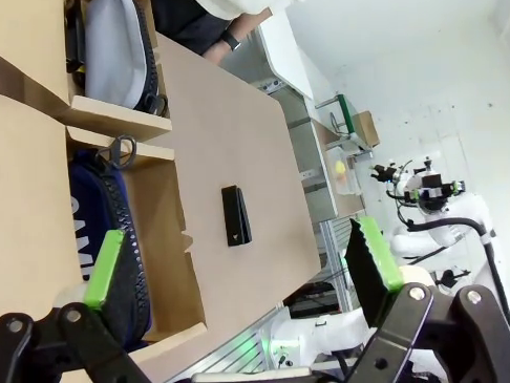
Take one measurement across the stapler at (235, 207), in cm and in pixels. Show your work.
Physical size ~ 11.8 cm
Edges: (233, 186), (240, 244)
Apparent size = sqrt((240 - 233)**2 + (244 - 186)**2) = 58 px
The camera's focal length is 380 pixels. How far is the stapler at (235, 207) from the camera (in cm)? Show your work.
Distance from the camera = focal length * physical size / apparent size = 380 * 11.8 / 58 = 77.3 cm
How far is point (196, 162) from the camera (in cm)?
71.2
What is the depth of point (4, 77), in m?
0.392
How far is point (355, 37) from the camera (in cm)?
297.4
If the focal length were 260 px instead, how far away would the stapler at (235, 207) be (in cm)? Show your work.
Distance from the camera = focal length * physical size / apparent size = 260 * 11.8 / 58 = 52.9 cm
